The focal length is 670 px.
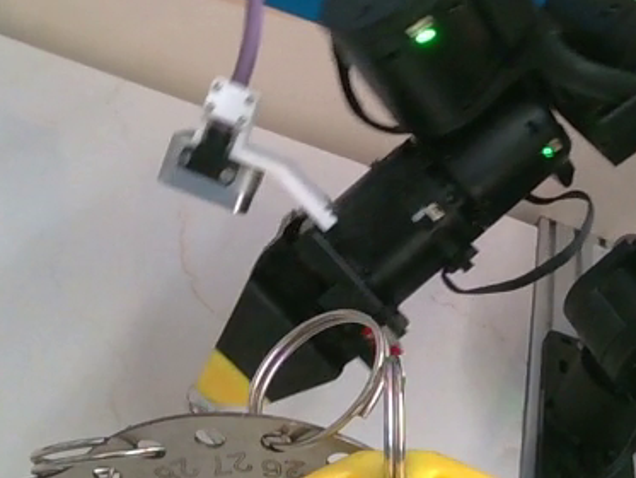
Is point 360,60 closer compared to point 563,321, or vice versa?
point 360,60

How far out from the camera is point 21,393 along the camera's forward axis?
1.397 ft

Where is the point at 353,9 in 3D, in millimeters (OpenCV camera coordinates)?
(13, -84, 246)

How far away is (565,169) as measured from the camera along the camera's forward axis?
0.955 feet

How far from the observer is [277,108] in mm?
782

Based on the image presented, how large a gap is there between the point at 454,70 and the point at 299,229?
10.1 centimetres

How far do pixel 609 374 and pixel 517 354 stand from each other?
0.139 m

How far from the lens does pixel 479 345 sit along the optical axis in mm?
546

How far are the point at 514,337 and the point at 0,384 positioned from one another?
385mm

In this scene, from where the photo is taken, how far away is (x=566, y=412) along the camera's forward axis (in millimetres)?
459

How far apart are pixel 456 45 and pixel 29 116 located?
55.7 cm

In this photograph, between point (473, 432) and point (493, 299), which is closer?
point (473, 432)

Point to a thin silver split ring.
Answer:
(394,402)

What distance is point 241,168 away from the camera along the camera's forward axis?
0.285m

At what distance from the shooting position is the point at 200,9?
2.477 feet

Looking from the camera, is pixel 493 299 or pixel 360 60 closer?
pixel 360 60

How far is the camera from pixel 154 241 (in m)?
0.570

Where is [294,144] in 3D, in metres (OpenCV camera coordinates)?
(-0.025, -0.105, 0.754)
